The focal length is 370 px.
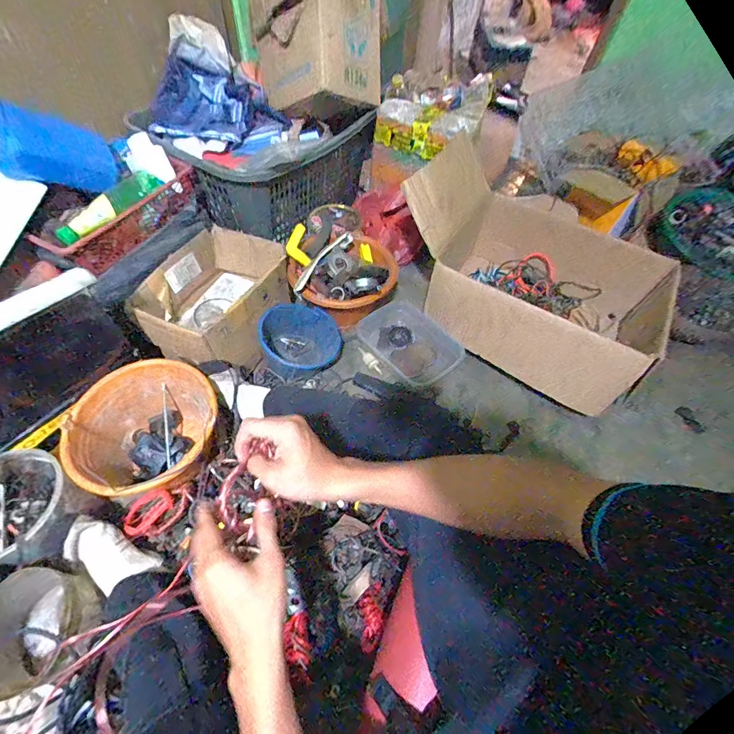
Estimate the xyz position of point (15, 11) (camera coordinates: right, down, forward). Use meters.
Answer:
(-0.653, -0.662, 0.687)

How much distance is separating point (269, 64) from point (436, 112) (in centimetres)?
42.8

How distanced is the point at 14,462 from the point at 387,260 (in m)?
0.833

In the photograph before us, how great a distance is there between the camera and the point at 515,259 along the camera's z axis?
3.538 ft

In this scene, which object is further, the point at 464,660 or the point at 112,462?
the point at 112,462

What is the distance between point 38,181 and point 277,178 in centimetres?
44.5

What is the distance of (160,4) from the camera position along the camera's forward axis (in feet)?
2.810

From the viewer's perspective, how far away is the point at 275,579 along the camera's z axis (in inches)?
13.41

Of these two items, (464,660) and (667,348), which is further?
(667,348)

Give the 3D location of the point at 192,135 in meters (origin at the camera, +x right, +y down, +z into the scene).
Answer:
(-0.417, -0.550, 0.886)

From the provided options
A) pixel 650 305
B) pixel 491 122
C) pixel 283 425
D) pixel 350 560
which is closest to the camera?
pixel 283 425

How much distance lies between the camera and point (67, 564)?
59.9cm

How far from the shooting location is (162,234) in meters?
0.817

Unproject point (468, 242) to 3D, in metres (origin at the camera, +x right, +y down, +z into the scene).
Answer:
(0.306, -0.379, 1.143)

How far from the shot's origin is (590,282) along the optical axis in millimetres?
1118

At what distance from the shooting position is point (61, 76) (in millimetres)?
777

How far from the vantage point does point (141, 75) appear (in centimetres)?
89.5

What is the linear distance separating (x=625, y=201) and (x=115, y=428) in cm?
165.6

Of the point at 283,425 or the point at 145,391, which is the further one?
the point at 145,391

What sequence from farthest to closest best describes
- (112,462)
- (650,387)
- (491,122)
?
1. (491,122)
2. (650,387)
3. (112,462)

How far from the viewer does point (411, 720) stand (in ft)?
1.347

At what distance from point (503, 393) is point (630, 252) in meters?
0.460

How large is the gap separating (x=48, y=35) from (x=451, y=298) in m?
0.978
